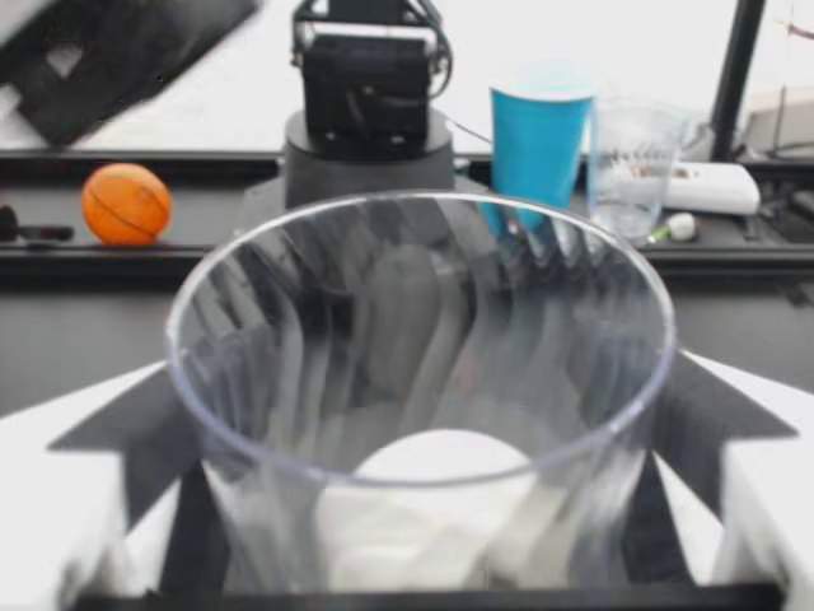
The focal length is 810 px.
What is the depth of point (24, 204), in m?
0.67
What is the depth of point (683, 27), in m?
0.75
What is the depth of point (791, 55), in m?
1.01
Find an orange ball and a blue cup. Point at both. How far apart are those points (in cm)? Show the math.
Orange ball: pixel (125, 205), depth ≈ 59.0 cm
Blue cup: pixel (541, 134), depth ≈ 61.9 cm
Offset in the image plane ≈ 31.1 cm
Depth offset = 61.9 - 59.0 = 2.9 cm
Total distance = sqrt(offset in the image plane^2 + depth offset^2) = sqrt(31.1^2 + 2.9^2) = 31.2 cm
